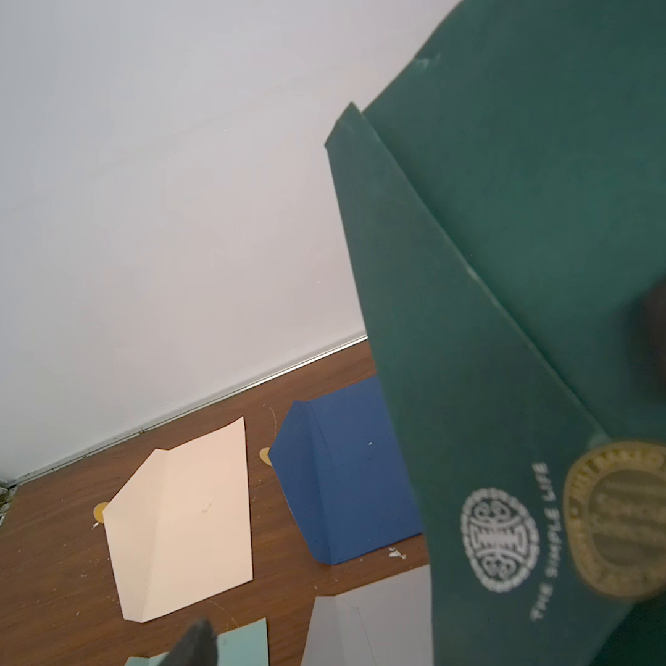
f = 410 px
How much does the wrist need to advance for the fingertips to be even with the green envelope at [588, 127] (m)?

Approximately 0.023 m

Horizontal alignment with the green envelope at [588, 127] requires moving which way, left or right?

Right

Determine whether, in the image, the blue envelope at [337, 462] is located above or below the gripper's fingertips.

Above

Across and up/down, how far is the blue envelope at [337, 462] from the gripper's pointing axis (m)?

0.006 m right and 0.170 m down

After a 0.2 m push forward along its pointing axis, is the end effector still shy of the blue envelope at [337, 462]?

Yes

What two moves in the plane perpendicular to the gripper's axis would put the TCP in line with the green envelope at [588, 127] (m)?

0.045 m right and 0.094 m up

